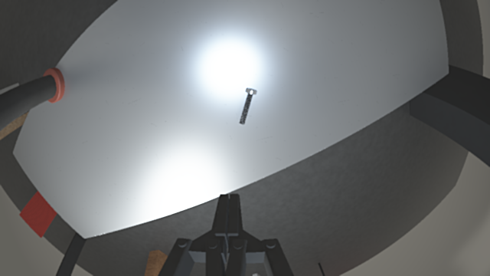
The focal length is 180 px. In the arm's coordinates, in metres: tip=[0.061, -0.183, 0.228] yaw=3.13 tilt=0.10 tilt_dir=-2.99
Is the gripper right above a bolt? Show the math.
Bolt: at (247, 104)
Going straight down, the gripper lands at: (224, 97)
Error right in the image: about 0.043 m
Error up in the image: about -0.015 m
Image right, in the arm's axes = (cos(yaw), sin(yaw)) = (cos(3.13), sin(3.13)) = (-1.000, 0.012)
Image up, in the arm's axes = (-sin(yaw), cos(yaw)) = (-0.012, -1.000)
Move = error right * image right + error up * image up = 0.043 * (-1.000, 0.012) + (-0.015) * (-0.012, -1.000) = (-0.043, 0.016) m
Target = tip + move = (0.061, -0.183) + (-0.043, 0.016) = (0.018, -0.167) m
Length of the move = sqrt((-0.043)^2 + 0.016^2) = 0.046 m
Lined up (within 0.02 m)? 0.046 >= 0.02, so no
